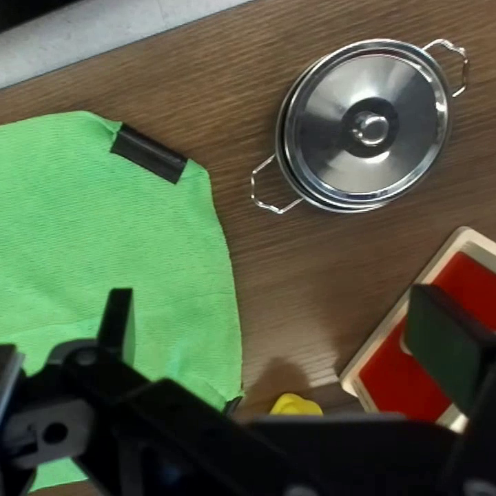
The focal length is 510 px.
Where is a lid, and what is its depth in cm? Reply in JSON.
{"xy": [333, 151], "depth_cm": 31.7}
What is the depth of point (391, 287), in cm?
36.3
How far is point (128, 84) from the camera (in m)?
0.33
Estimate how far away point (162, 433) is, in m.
0.08
